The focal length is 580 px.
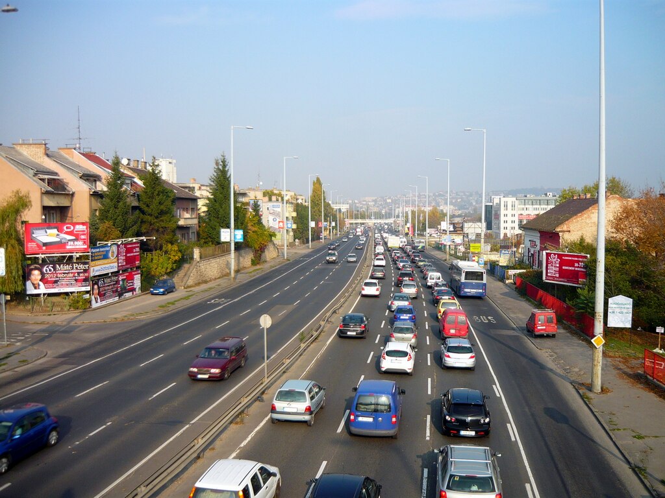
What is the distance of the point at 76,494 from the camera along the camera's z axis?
13.2 meters

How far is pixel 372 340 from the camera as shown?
32125 millimetres

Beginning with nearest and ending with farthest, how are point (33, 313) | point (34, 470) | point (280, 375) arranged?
point (34, 470) → point (280, 375) → point (33, 313)

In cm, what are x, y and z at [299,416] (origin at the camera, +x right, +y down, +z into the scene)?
(-102, 520, 1811)

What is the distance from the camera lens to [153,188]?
5544 cm

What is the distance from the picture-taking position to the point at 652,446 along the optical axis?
17.0m

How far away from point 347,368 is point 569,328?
720 inches

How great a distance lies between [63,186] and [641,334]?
4765cm

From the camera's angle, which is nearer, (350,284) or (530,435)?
(530,435)

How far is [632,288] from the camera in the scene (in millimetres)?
37125

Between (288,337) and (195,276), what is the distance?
27496 millimetres

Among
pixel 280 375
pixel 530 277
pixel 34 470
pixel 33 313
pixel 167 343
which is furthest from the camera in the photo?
pixel 530 277

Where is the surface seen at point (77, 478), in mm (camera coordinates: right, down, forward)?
(-6163, 5551, 14133)

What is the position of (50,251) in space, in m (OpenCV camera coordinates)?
(-19.85, 0.16, 41.22)

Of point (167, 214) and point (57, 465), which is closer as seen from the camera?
point (57, 465)

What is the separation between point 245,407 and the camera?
64.0 ft

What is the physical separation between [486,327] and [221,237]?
31.6m

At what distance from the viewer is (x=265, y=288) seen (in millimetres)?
55875

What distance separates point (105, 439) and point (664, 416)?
1799cm

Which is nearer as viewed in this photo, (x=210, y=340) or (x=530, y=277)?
(x=210, y=340)

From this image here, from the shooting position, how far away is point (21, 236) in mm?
41688

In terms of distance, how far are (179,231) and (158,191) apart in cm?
1381

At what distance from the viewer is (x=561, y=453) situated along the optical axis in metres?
16.3
